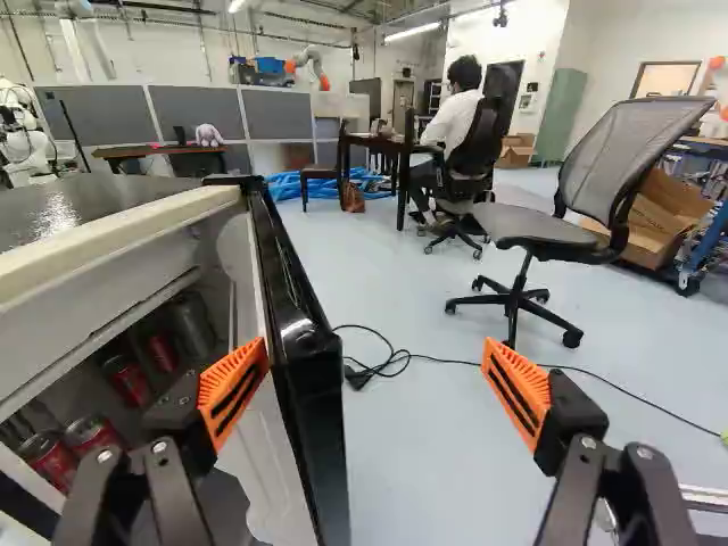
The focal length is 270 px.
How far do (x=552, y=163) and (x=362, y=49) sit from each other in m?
5.707

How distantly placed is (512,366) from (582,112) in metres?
8.124

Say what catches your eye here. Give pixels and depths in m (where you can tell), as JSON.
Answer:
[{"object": "cable", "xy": [393, 364]}, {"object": "fridge", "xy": [115, 241], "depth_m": 0.286}]

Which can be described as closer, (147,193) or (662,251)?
(147,193)

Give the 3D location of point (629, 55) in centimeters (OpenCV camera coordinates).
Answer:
(484.7, -440.3, 490.6)

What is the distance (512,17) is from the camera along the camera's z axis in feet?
17.200

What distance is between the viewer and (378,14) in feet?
21.809

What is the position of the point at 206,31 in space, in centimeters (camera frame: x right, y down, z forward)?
(-372.2, -559.5, 575.4)

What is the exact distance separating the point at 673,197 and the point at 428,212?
1730mm

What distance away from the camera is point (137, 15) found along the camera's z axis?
5070mm

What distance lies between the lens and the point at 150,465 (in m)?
0.095

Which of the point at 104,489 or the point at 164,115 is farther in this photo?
the point at 164,115

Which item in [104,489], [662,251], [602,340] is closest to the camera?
[104,489]

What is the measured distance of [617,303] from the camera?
1647mm

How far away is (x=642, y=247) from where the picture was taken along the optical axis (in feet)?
6.166

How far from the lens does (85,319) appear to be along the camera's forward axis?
33.3 cm

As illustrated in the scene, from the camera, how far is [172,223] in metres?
0.356

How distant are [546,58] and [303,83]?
4.922 m
